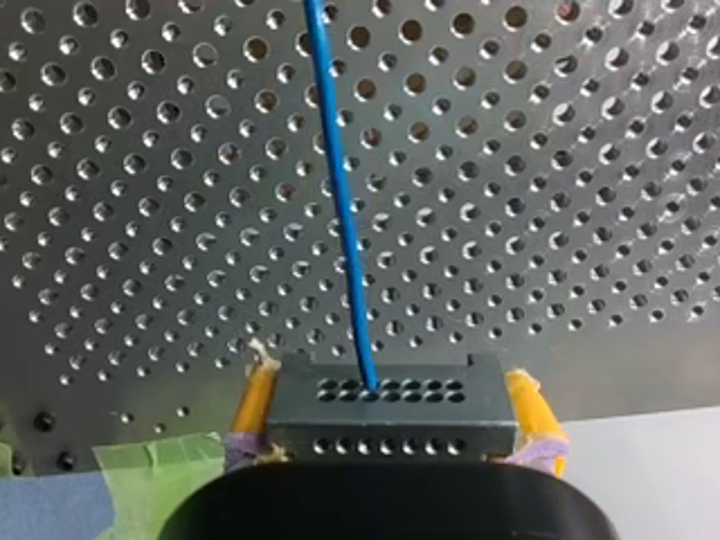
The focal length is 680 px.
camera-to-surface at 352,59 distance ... 10.6 inches
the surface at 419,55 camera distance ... 10.6 inches
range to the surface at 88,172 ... 11.6 inches
